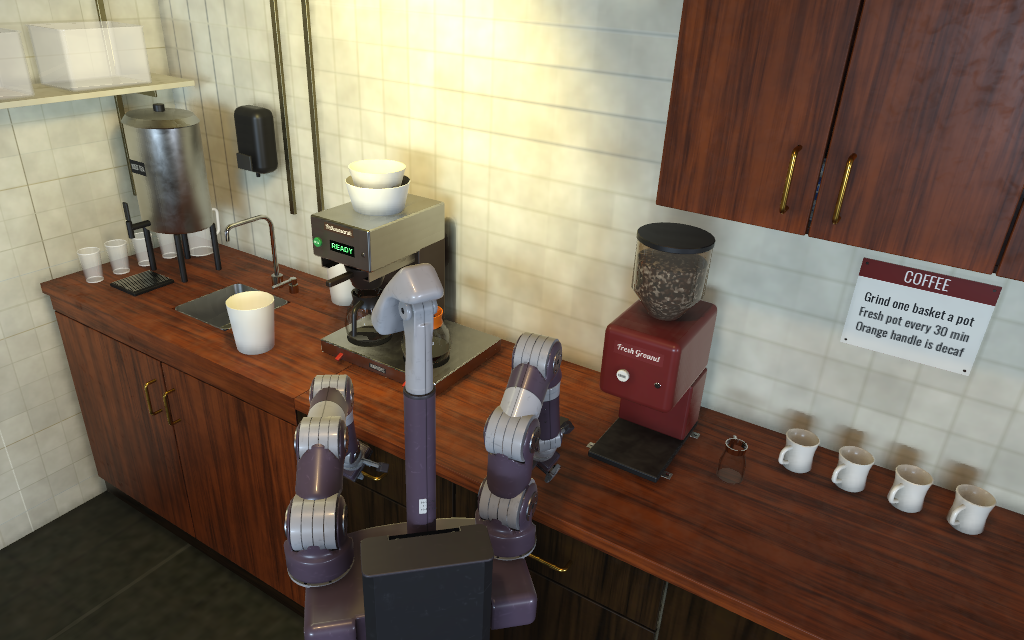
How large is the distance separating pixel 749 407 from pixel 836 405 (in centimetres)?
24.1

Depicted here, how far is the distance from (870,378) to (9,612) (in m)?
3.065

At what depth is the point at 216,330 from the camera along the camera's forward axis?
250.1cm

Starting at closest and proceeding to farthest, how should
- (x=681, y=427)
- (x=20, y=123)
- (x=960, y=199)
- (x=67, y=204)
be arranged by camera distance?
(x=960, y=199), (x=681, y=427), (x=20, y=123), (x=67, y=204)

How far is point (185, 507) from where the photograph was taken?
2.852 metres

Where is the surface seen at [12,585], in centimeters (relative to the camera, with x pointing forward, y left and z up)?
(277.8, 193.5, -102.8)

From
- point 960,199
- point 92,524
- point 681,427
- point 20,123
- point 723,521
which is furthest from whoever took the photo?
point 92,524

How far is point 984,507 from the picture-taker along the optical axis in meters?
1.694

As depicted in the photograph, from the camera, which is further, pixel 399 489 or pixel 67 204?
pixel 67 204

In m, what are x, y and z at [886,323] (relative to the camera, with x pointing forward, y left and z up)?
(1.825, -0.953, -0.009)

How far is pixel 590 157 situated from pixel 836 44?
0.823 m

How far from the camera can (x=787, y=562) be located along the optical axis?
64.20 inches

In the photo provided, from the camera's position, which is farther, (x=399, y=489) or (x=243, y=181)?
(x=243, y=181)

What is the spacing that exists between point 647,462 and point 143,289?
6.611ft

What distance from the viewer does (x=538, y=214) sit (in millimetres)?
2273

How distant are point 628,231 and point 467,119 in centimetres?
63.7

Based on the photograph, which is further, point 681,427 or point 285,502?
point 285,502

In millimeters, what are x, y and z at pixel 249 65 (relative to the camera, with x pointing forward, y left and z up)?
(2727, 998, 968)

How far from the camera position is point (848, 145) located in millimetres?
1438

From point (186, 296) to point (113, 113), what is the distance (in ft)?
2.669

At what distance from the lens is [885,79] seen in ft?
4.475

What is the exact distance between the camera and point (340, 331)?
2429 mm

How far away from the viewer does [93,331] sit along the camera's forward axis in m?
2.730
